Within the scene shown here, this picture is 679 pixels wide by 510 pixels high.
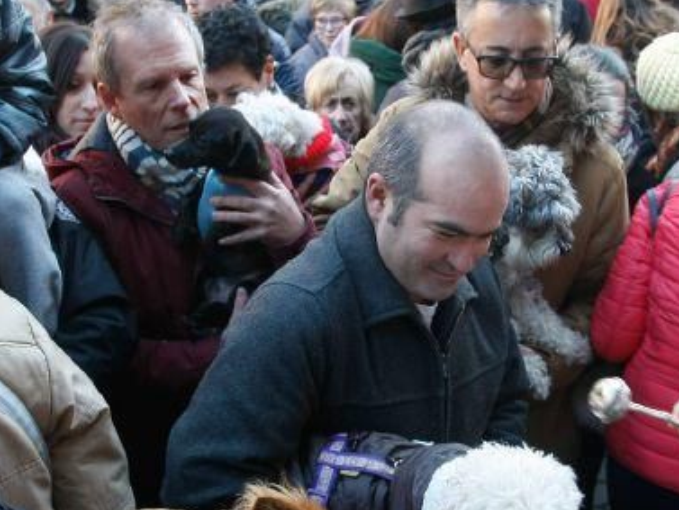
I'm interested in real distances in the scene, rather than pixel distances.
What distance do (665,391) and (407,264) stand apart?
46.2 inches

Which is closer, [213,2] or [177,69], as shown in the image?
[177,69]

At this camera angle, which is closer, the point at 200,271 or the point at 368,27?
the point at 200,271

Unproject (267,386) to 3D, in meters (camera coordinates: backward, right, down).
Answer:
(-2.17, -0.16, 0.30)

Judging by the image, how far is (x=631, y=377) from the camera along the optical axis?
3.06 meters

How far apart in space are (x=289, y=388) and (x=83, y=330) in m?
0.72

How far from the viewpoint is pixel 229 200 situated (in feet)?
8.93

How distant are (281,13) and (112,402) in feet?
20.0

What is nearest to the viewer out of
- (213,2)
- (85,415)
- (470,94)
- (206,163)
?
(85,415)

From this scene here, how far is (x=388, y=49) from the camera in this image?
16.2 feet

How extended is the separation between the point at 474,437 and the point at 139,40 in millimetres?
1486

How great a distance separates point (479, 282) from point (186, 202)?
2.92 feet

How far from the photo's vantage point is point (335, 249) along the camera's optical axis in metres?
2.32

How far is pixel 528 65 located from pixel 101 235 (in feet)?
4.64

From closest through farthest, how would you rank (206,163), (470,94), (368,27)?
(206,163), (470,94), (368,27)

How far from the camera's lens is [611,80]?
10.9ft

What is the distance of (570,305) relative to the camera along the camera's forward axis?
3257 mm

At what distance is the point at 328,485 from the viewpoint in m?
2.12

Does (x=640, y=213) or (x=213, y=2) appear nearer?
(x=640, y=213)

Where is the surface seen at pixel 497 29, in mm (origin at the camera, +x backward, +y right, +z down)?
(-3045, 503, -705)

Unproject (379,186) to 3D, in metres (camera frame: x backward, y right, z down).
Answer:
(-2.34, 0.10, -0.16)

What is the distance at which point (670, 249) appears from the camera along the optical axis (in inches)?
113

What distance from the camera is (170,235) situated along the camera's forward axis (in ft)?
9.26
